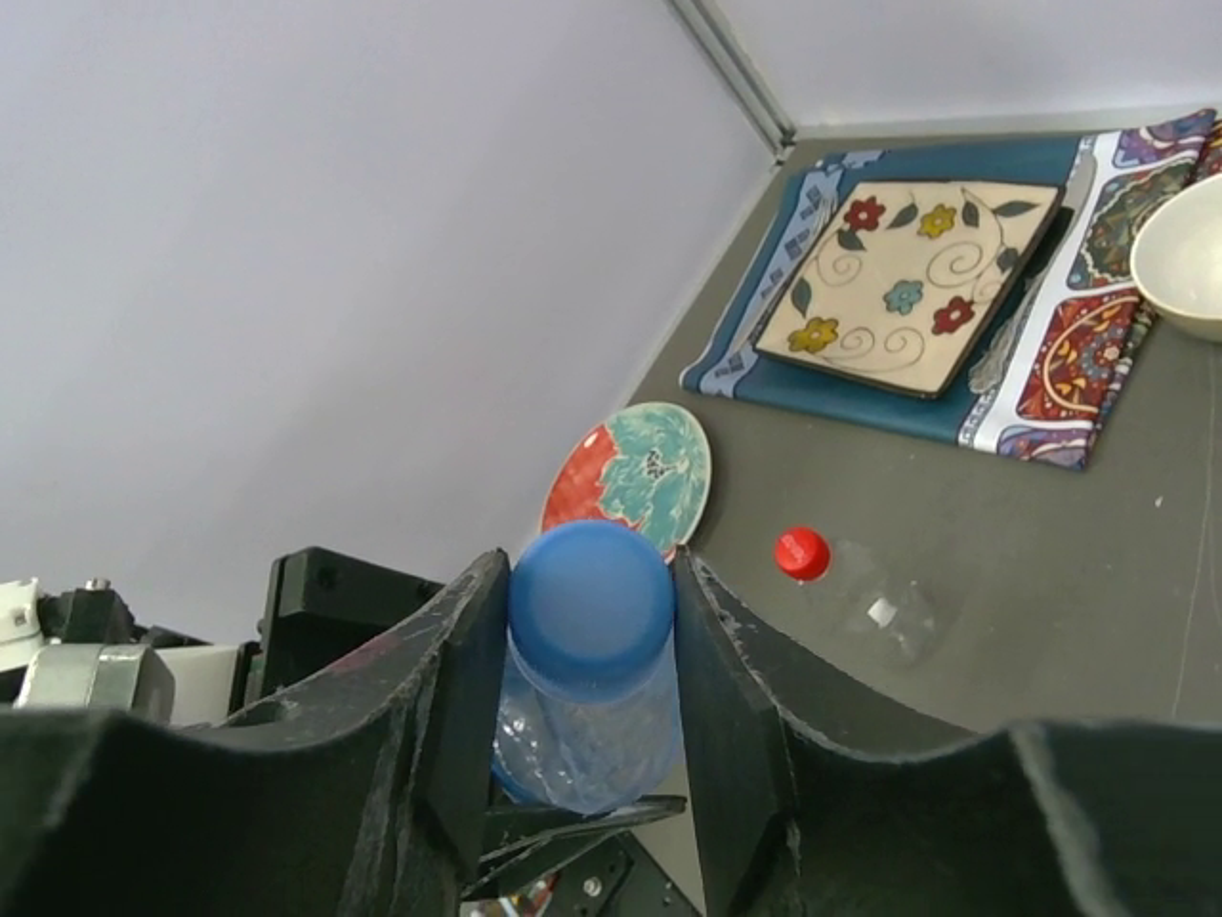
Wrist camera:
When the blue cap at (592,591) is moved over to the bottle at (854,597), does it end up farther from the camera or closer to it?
farther
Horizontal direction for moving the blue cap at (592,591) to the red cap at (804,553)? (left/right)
right
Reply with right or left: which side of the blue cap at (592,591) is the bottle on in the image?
right
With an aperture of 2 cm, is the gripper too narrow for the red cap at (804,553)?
yes
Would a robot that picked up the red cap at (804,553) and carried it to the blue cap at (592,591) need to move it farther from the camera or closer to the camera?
closer
